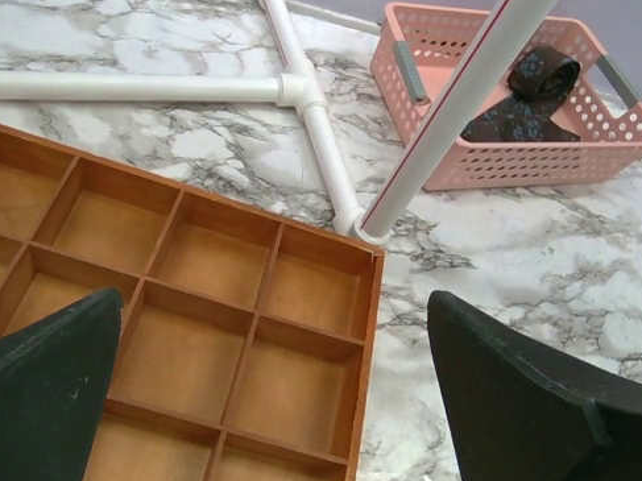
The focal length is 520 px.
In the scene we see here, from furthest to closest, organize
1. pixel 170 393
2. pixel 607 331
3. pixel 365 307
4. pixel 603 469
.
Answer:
pixel 607 331 > pixel 365 307 > pixel 170 393 > pixel 603 469

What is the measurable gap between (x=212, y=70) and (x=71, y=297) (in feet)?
0.96

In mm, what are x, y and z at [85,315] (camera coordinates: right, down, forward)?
(-57, 18, 121)

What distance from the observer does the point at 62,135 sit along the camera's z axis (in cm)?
45.3

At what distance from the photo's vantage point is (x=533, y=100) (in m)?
0.67

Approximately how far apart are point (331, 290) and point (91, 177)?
21.9 centimetres

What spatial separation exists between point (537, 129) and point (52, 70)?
541 mm

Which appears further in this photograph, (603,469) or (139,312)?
(139,312)

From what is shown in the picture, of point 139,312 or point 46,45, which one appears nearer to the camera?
point 139,312

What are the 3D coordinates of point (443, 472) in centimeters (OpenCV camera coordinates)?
(9.4, 17.8, 40.1)

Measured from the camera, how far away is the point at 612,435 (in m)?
0.07

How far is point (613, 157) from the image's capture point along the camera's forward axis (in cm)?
58.8

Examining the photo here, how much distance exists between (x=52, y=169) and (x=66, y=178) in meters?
0.04

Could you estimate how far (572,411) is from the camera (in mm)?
74

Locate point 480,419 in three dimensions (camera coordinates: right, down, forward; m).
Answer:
(0.034, 0.038, 0.111)

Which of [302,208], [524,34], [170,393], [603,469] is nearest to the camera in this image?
[603,469]

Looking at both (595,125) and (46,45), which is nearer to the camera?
(46,45)

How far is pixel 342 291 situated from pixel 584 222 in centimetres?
32.5

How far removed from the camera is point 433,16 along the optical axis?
1.948 feet

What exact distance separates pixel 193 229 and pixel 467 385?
0.35 m

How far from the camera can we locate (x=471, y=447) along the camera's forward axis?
11.6cm

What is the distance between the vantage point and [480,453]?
0.11 m

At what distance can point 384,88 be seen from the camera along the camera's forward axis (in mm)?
604
